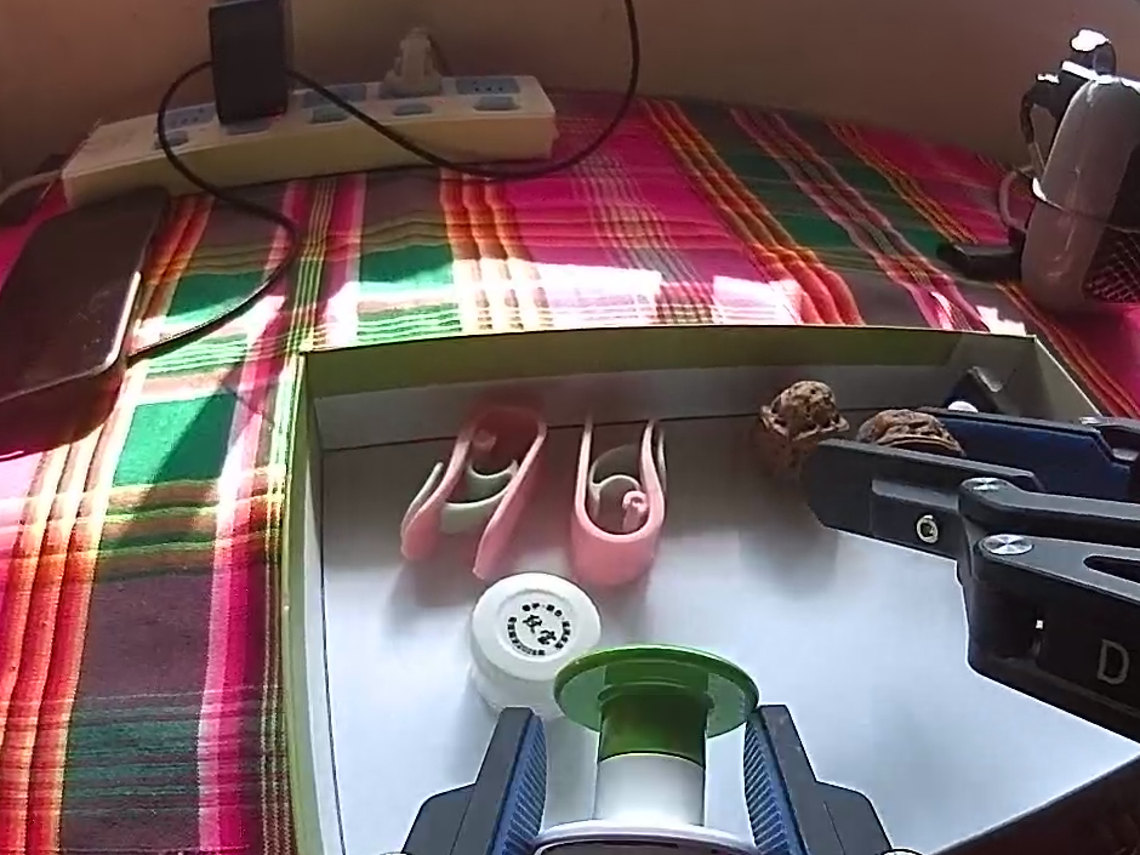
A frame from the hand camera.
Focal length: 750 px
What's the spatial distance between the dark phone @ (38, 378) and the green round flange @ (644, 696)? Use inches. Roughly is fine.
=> 9
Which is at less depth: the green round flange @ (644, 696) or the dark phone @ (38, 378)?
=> green round flange
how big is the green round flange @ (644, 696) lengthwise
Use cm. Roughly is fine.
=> 3
